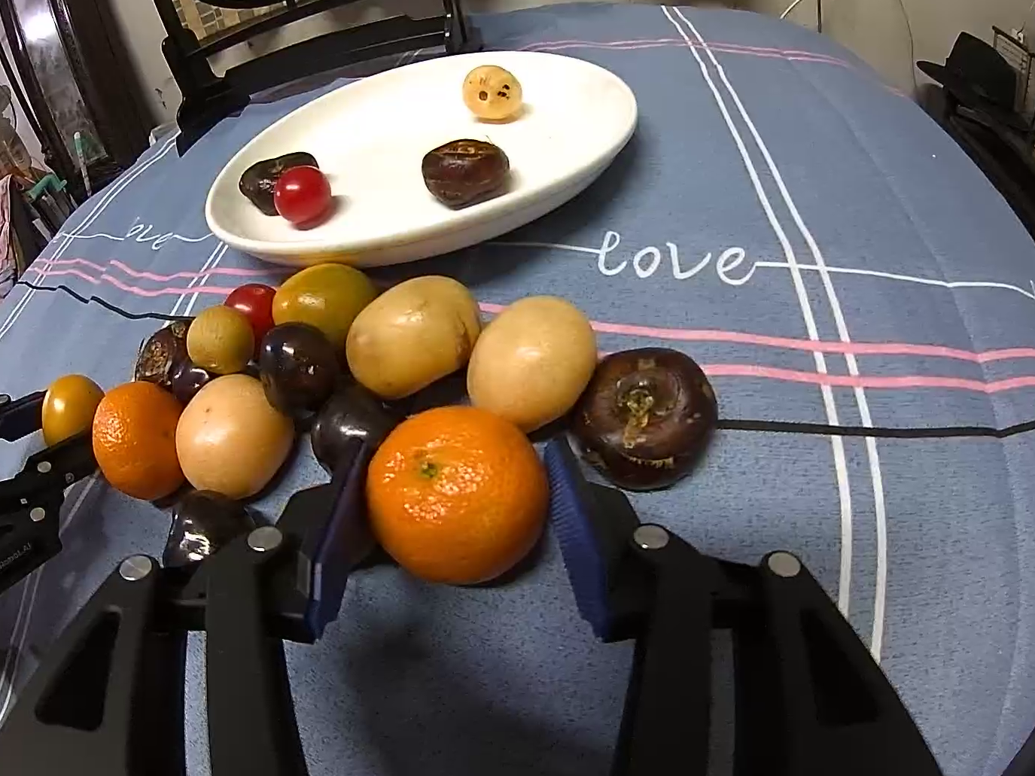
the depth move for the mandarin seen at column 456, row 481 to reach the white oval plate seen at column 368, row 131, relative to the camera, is farther
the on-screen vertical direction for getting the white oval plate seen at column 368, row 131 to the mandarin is down
